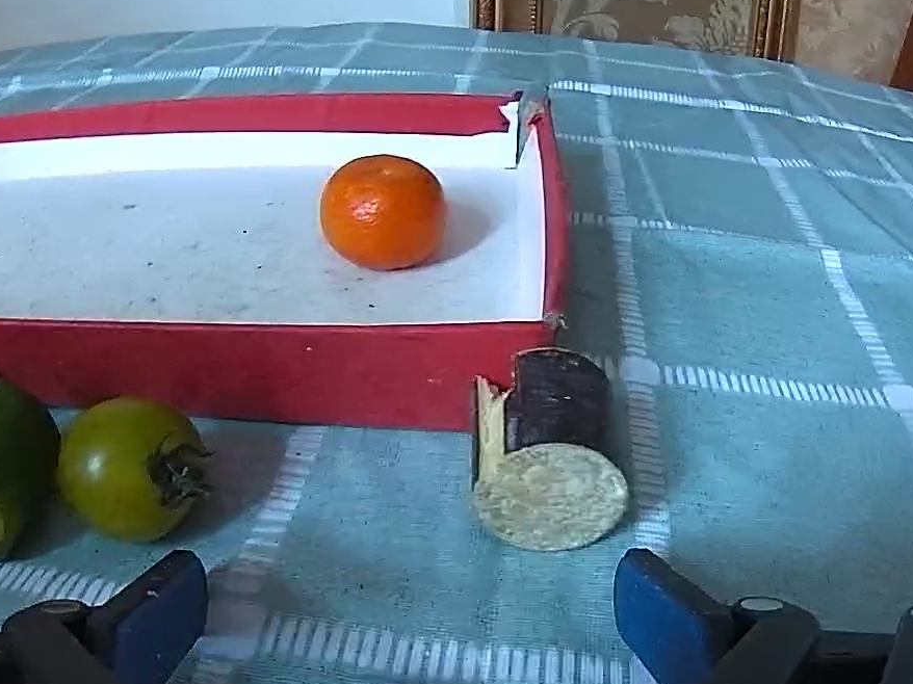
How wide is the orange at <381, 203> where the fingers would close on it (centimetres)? 4.5
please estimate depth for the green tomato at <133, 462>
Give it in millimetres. 160
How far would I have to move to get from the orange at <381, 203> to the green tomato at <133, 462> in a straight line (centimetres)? 13.3
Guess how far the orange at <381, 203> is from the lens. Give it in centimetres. 25.7
